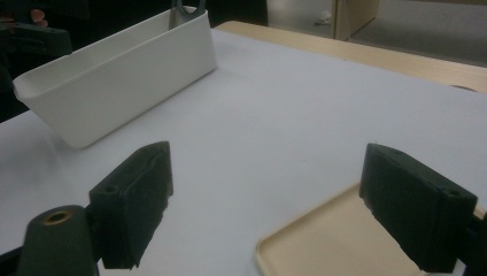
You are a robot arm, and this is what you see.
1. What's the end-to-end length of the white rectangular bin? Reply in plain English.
Around 258 mm long.
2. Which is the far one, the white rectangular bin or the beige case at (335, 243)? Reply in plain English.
The white rectangular bin is the farther one.
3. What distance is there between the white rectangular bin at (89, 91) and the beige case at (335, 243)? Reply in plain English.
Roughly 326 mm in a straight line.
